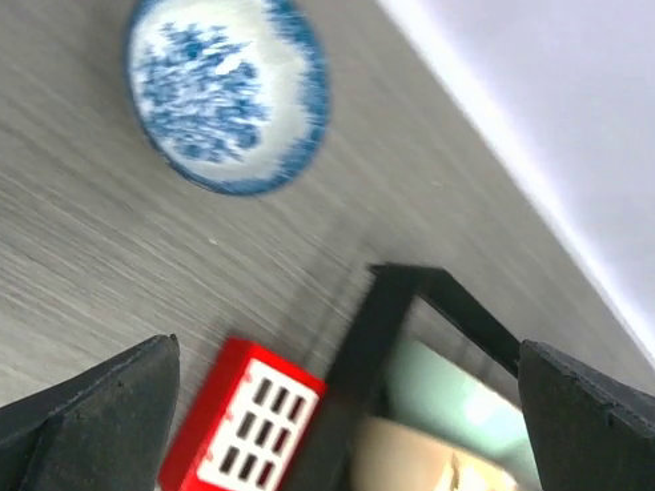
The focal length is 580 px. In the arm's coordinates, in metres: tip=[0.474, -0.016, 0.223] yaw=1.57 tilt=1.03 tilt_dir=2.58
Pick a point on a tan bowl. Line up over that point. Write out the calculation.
Tan bowl: at (405, 463)
Spot straight below the gripper: (87, 295)
Offset right in the picture ≈ 0.154 m
Offset up in the picture ≈ -0.106 m
Picture right, in the arm's axes = (cos(yaw), sin(yaw)) = (cos(1.57), sin(1.57)) = (0.001, 1.000)
Picture up, in the arm's axes = (-sin(yaw), cos(yaw)) = (-1.000, 0.001)
Move = offset right × picture right + offset up × picture up = 0.154 × (0.001, 1.000) + (-0.106) × (-1.000, 0.001) = (0.106, 0.154) m
Target = tip + move = (0.474, -0.016) + (0.106, 0.154) = (0.580, 0.138) m
Distance to move = √(0.106² + 0.154²) = 0.187 m
Lined up to begin with (within 0.02 m)? 0.187 ≥ 0.02, so no
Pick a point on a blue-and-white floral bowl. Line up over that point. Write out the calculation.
Blue-and-white floral bowl: at (225, 57)
Spot straight below the gripper: (87, 295)
Offset right in the picture ≈ 0.074 m
Offset up in the picture ≈ 0.137 m
Picture right, in the arm's axes = (cos(yaw), sin(yaw)) = (cos(1.57), sin(1.57)) = (0.001, 1.000)
Picture up, in the arm's axes = (-sin(yaw), cos(yaw)) = (-1.000, 0.001)
Move = offset right × picture right + offset up × picture up = 0.074 × (0.001, 1.000) + 0.137 × (-1.000, 0.001) = (-0.137, 0.074) m
Target = tip + move = (0.474, -0.016) + (-0.137, 0.074) = (0.337, 0.058) m
Distance to move = √((-0.137)² + 0.074²) = 0.156 m
Lined up to begin with (within 0.02 m)? 0.156 ≥ 0.02, so no
